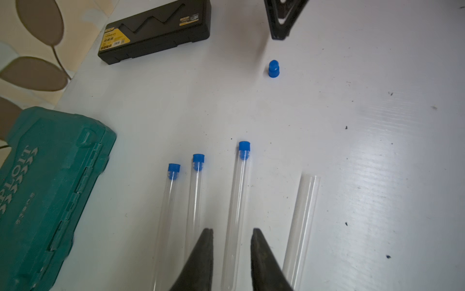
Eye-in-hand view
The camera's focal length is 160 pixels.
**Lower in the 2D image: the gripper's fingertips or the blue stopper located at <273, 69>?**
the gripper's fingertips

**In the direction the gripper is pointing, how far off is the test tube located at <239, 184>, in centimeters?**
10.3

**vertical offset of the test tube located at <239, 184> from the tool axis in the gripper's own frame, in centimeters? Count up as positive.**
-4.8

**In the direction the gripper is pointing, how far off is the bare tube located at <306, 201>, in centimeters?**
7.5

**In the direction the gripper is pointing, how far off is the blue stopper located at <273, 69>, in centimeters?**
19.0

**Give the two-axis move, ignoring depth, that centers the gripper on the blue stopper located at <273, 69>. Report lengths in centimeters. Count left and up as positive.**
(-5.9, 7.4)

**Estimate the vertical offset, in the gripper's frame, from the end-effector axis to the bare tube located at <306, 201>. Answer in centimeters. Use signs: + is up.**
-4.9

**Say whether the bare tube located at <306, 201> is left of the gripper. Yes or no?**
no

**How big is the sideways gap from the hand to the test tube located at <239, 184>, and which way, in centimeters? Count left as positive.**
-1.0

